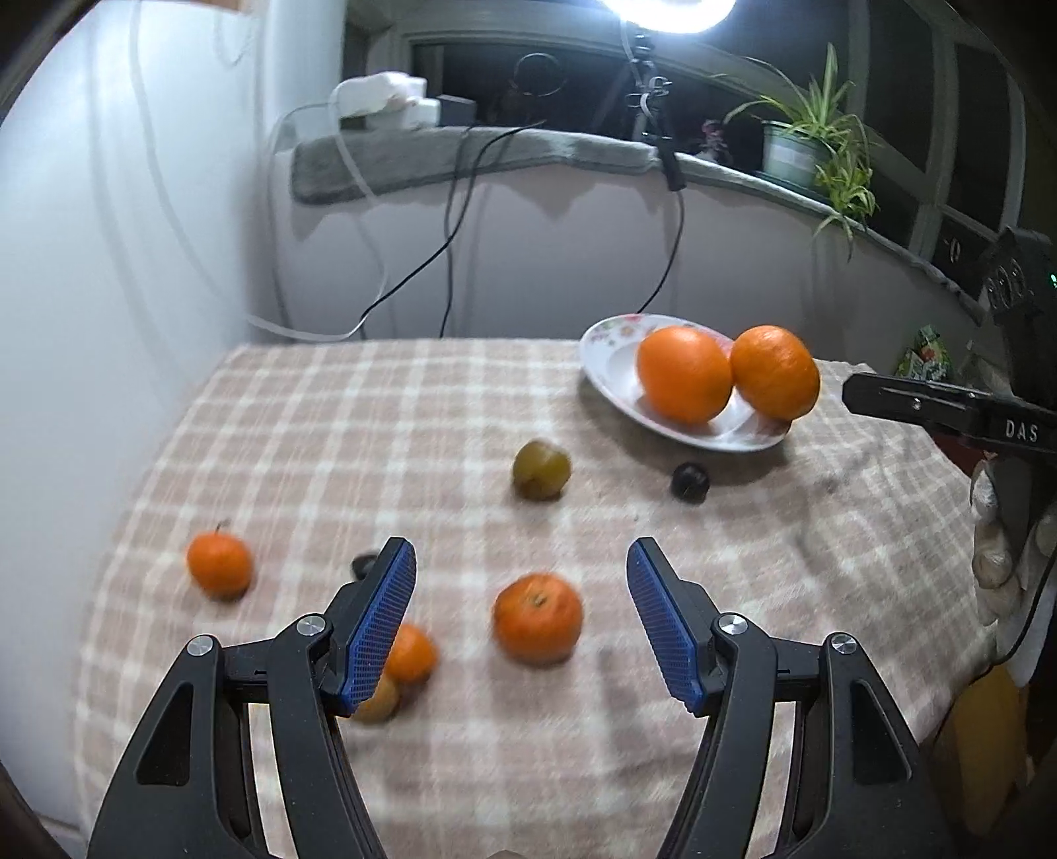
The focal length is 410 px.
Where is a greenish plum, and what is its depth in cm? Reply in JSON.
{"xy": [542, 469], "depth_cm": 22.1}
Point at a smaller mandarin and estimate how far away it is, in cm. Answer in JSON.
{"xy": [218, 564], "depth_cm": 15.2}
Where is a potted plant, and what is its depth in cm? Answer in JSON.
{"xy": [800, 145], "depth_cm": 38.5}
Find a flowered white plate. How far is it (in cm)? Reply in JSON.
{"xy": [608, 344], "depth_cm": 32.6}
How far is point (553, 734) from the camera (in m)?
0.136
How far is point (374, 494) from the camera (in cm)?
22.7
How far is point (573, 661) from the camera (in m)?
0.162
